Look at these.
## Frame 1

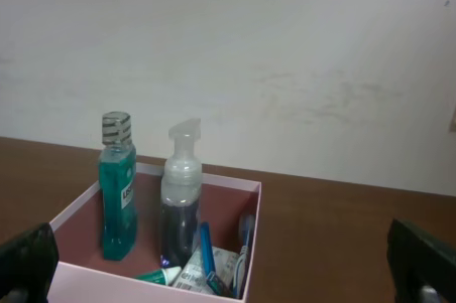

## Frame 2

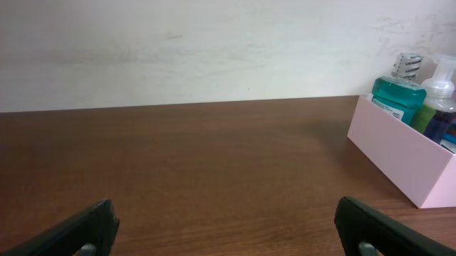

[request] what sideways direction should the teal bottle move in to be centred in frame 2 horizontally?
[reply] Left.
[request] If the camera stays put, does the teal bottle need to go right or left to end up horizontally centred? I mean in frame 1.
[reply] Right.
